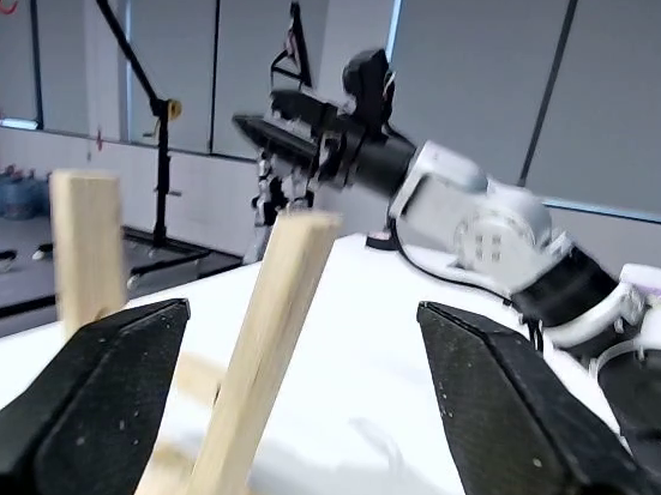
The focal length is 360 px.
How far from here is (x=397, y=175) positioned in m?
0.276

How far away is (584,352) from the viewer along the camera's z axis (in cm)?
27.4

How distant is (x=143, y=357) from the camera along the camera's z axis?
72 millimetres

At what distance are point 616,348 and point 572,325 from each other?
0.106ft

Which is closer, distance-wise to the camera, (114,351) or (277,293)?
(114,351)

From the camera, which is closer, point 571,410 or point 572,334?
point 571,410

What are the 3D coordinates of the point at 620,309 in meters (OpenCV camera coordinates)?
(0.200, 0.044, 0.259)

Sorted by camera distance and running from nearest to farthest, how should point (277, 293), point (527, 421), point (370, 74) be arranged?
1. point (527, 421)
2. point (277, 293)
3. point (370, 74)

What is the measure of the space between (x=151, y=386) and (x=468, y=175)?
0.817 feet

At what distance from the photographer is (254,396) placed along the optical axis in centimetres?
14.2

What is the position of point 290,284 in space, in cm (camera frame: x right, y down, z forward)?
(-1.5, 1.4, 13.5)

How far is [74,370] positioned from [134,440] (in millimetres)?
21

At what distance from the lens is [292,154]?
11.46 inches

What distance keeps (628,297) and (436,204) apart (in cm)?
14.6

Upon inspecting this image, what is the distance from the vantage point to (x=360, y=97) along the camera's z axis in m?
0.269

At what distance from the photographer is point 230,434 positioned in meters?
0.142

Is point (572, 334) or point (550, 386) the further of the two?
point (572, 334)

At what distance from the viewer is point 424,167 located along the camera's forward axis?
0.266 meters

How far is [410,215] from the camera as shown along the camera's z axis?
28.6 cm

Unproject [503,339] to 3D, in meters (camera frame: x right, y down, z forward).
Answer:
(0.033, 0.018, 0.070)

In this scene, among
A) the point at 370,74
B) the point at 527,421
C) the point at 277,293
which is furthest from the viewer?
the point at 370,74

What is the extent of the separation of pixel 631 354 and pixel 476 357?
0.865ft

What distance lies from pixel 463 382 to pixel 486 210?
0.211 metres
